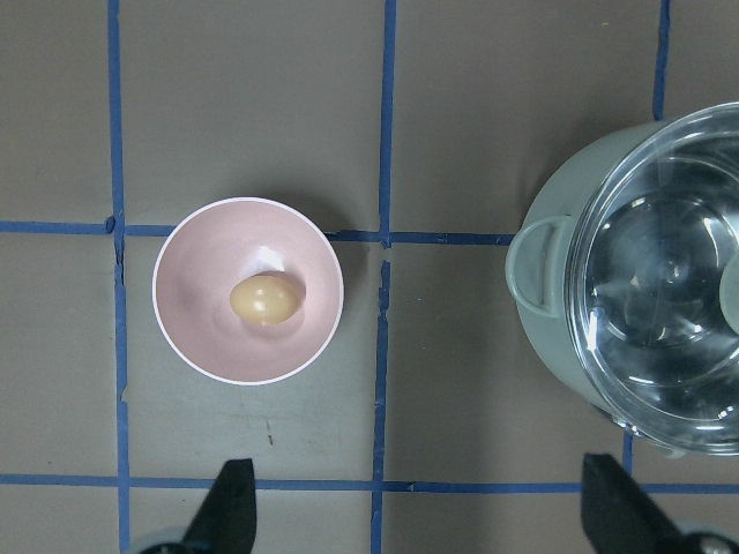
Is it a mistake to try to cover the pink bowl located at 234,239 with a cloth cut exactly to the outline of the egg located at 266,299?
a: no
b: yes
b
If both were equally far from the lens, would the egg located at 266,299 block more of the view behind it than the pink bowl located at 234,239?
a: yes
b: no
b
